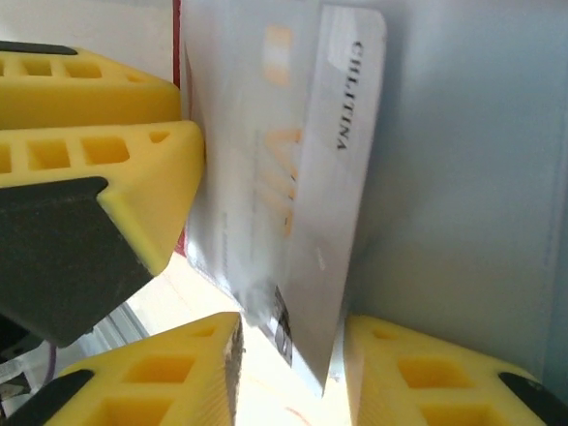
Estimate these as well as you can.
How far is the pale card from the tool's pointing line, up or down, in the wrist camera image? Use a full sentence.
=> To line the gripper up with the pale card in its own frame, it must move 3.2 centimeters up.
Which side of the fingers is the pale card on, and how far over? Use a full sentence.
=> The left-right offset of the pale card with respect to the end effector is 0.4 centimeters right.
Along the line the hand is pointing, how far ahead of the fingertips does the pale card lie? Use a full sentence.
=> The pale card lies ahead of the gripper tips, along the gripper axis, by 0.7 centimeters.
